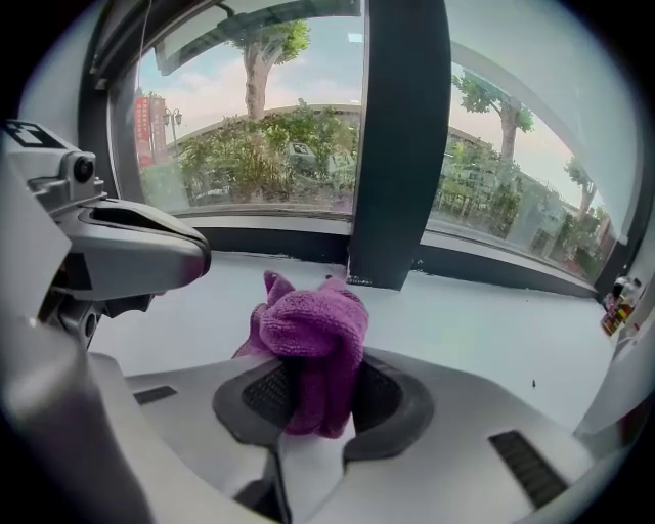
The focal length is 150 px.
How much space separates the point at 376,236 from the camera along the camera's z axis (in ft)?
0.544

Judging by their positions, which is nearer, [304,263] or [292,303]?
[292,303]

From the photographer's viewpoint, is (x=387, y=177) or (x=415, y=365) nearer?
(x=415, y=365)

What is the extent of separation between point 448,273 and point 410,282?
0.281 ft

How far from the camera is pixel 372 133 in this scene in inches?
4.38

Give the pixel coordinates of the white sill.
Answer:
(492, 318)

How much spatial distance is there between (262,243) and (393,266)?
0.669 ft

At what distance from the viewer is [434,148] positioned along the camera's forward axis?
10.5cm

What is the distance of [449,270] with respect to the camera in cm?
22.5

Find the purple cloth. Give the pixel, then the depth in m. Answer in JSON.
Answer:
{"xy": [307, 326], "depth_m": 0.076}

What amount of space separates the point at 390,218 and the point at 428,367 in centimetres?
13.7

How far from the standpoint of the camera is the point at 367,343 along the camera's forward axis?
0.143 m

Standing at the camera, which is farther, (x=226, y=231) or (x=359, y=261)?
(x=226, y=231)

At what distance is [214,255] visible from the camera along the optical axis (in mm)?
261

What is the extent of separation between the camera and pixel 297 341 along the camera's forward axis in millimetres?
74

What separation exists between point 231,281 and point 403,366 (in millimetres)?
231

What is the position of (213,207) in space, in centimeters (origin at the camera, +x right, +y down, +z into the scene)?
(-27.8, -14.4, 31.3)

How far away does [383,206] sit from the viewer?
14.6cm

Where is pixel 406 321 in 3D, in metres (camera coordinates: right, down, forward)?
(0.092, 0.065, 0.163)
